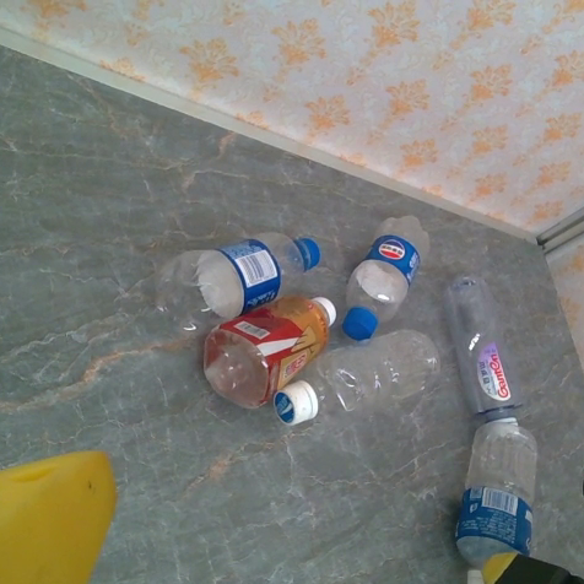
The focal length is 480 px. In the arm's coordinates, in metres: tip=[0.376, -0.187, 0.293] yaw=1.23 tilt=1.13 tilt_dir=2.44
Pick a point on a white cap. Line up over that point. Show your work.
White cap: pixel (297, 403)
Where the gripper would land: (75, 554)
Offset right in the picture ≈ 0.119 m
Offset up in the picture ≈ 0.103 m
Picture right, in the arm's axes = (cos(yaw), sin(yaw)) = (cos(1.23), sin(1.23)) = (0.334, 0.942)
Picture up, in the arm's axes = (-sin(yaw), cos(yaw)) = (-0.942, 0.334)
Move = offset right × picture right + offset up × picture up = 0.119 × (0.334, 0.942) + 0.103 × (-0.942, 0.334) = (-0.057, 0.146) m
Goal = tip + move = (0.376, -0.187) + (-0.057, 0.146) = (0.319, -0.041) m
Length of the move = √((-0.057)² + 0.146²) = 0.157 m
Lined up before the move (within 0.02 m)? 0.157 ≥ 0.02, so no
